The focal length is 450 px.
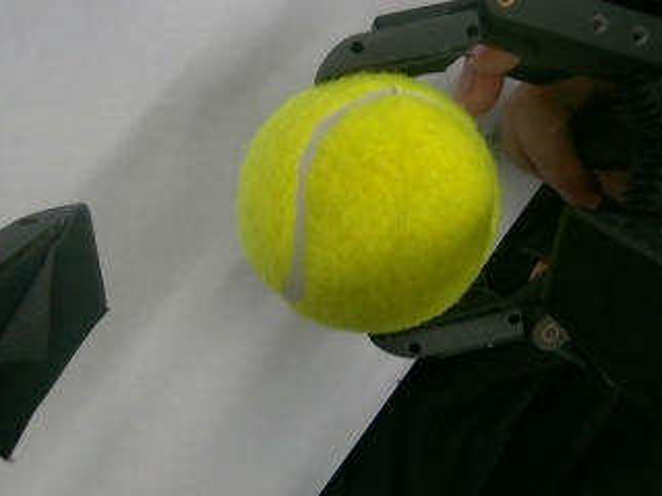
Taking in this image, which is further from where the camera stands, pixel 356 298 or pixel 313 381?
pixel 313 381

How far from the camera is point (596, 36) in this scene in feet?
0.37

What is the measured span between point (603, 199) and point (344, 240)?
5.22 inches

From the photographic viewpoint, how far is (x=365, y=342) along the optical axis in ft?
0.73

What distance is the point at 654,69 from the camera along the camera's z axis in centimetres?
11.6

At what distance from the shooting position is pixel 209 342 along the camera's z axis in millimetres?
193

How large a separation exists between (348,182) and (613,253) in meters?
0.05

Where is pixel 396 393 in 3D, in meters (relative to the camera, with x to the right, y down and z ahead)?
(0.041, 0.094, 0.291)

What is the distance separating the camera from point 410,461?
29.4cm

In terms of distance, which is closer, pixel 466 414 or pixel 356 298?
pixel 356 298

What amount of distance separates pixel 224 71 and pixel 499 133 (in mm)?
131

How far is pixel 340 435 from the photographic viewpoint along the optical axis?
0.733 ft

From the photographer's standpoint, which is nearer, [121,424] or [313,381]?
[121,424]

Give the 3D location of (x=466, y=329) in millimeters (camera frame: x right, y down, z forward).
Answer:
(37, 22, 125)

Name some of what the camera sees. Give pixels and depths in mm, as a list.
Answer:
- ball (371,201): 88 mm

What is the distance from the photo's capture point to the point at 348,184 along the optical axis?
8.8 cm

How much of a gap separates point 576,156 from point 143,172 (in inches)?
6.50

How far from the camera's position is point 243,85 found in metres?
0.18
